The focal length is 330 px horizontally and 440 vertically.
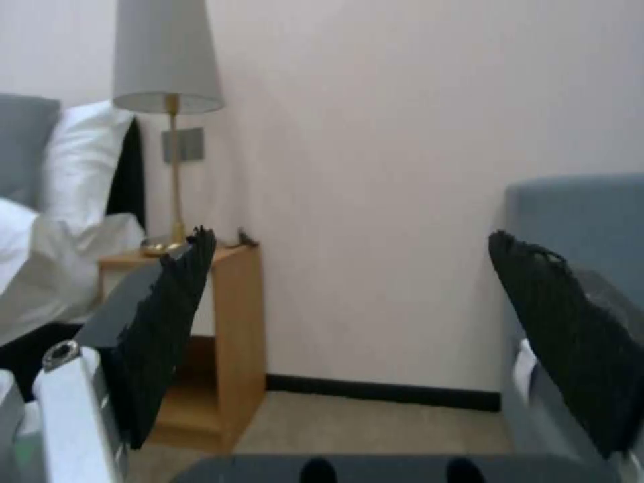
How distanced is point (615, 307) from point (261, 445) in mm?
1059

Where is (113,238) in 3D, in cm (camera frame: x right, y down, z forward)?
(-74.1, -0.4, 115.0)

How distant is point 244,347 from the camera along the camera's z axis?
1074 mm

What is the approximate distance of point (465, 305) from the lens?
3.560ft

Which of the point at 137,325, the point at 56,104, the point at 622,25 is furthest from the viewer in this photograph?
the point at 56,104

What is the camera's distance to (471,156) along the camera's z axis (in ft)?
3.44

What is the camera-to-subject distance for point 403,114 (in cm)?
108.6

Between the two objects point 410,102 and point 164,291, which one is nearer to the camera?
point 164,291

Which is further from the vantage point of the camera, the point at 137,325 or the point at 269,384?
the point at 269,384

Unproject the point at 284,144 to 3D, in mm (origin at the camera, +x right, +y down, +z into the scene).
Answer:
(-140, -260, 1185)

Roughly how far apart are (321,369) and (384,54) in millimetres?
858

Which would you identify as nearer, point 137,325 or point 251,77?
point 137,325

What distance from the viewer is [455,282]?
3.566 ft

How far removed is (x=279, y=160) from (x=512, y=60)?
0.79 m

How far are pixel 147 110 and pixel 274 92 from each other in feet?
1.38

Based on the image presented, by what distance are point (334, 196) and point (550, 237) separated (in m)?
0.64

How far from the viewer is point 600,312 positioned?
77 mm

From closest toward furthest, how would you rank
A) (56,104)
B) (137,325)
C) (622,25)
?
1. (137,325)
2. (622,25)
3. (56,104)

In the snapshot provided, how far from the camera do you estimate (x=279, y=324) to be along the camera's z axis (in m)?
1.23

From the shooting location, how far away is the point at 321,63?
1.13 m

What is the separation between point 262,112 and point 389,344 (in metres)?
0.77

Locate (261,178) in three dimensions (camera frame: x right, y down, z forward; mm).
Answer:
(-225, -173, 1212)

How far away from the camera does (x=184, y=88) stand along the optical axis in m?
0.93
